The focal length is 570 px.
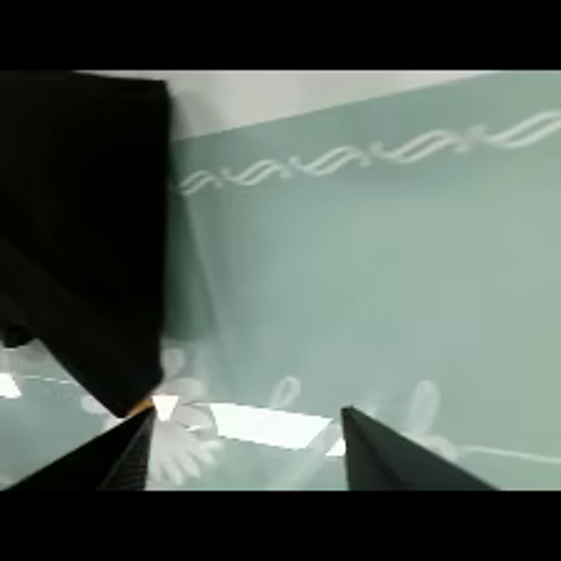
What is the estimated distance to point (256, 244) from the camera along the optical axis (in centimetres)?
25.8

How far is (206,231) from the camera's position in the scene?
10.68 inches

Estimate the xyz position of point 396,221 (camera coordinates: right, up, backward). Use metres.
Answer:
(0.058, 0.034, -0.217)

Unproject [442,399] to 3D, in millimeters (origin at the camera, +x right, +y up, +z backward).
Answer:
(79, -35, -230)

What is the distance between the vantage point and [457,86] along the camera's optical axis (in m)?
0.190

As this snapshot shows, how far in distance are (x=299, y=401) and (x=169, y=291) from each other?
0.089 meters

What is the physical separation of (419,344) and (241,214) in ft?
0.311

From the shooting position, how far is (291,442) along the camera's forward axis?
0.953ft

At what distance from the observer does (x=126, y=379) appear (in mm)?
294

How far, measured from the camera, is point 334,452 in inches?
10.82

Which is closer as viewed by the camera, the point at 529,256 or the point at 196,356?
the point at 529,256

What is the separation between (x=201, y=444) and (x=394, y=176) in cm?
19.4

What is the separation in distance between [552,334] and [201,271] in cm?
15.5

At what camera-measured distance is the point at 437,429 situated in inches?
9.29

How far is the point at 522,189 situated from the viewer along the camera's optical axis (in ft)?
0.620

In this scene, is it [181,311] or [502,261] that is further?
[181,311]

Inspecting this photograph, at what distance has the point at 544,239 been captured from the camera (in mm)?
190

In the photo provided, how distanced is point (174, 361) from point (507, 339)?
0.176 m

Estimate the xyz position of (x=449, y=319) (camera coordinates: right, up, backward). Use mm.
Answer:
(78, -3, -217)

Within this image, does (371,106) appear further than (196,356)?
No

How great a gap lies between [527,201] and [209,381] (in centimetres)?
18.0
